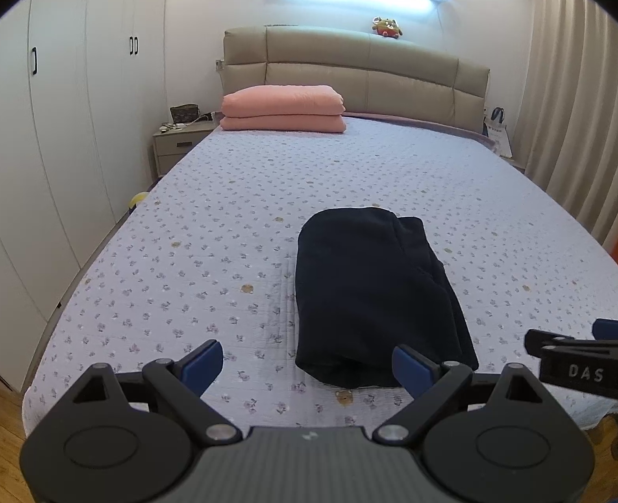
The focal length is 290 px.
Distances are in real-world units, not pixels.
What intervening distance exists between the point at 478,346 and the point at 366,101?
5.802 ft

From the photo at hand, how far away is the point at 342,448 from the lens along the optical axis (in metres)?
0.05

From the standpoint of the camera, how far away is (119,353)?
335mm

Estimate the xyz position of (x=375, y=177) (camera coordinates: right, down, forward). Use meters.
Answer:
(0.210, -0.235, 0.901)

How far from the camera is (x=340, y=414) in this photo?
1.021 feet

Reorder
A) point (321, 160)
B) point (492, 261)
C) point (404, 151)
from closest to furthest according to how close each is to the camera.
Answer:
point (492, 261), point (321, 160), point (404, 151)

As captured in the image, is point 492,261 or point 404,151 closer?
point 492,261

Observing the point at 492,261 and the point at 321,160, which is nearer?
the point at 492,261

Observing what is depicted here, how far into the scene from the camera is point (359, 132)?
1.39 m

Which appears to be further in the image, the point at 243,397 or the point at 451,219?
the point at 451,219

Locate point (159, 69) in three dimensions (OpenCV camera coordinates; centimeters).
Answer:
(-104.7, -130.6, 159.2)

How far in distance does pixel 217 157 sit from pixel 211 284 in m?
0.66

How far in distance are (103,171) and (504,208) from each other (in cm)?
179.9

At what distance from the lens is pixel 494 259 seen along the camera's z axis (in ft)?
1.94

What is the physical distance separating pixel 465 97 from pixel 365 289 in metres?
2.07

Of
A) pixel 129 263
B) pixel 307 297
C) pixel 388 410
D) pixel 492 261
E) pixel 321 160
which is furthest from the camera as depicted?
pixel 321 160

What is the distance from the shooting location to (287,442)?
5.4 cm

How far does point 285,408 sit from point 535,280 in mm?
607

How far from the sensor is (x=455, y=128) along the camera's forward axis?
1.78m

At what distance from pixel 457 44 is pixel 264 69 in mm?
1476

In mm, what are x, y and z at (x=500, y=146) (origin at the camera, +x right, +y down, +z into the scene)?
(1560, -904, 1944)

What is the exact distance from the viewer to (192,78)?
1.76 metres

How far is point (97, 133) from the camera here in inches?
43.72
